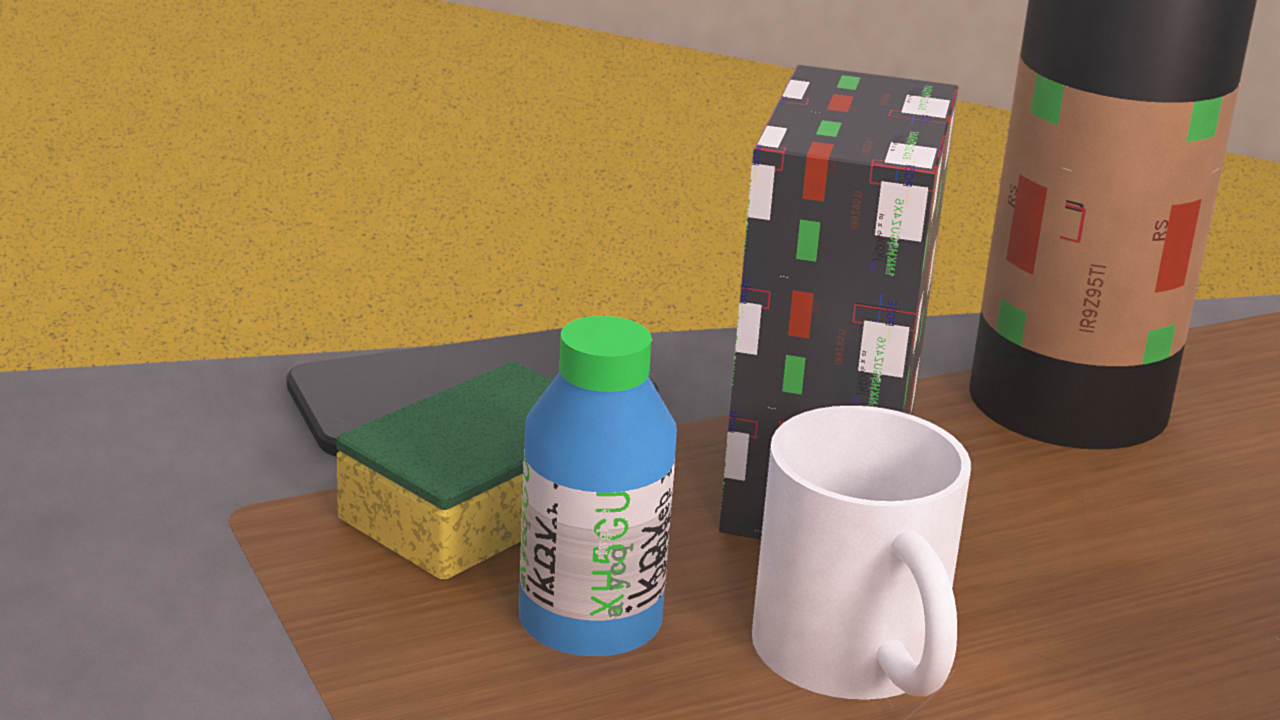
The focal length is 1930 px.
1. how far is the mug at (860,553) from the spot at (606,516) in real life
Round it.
3 inches
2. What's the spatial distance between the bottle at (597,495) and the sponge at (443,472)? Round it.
3 inches
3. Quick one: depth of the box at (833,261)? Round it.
27 inches
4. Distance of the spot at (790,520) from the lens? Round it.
25 inches
